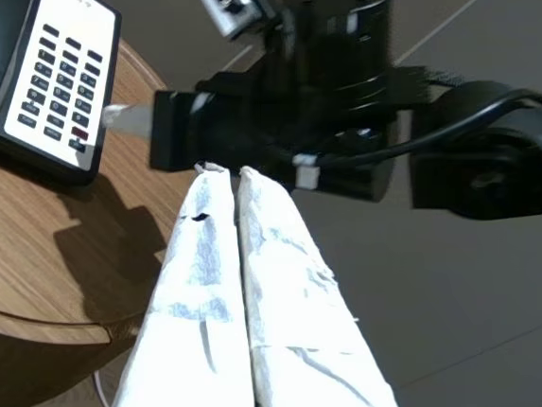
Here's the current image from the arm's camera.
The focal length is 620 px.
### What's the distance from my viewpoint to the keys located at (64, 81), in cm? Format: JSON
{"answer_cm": 49.7}

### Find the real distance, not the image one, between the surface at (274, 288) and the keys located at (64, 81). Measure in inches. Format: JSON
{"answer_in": 17.8}

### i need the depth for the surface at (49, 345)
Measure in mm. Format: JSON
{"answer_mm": 396}

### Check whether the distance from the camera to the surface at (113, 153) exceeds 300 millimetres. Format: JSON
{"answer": true}

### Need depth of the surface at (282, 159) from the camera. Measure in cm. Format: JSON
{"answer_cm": 39.0}

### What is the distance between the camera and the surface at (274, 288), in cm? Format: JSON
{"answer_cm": 9.5}

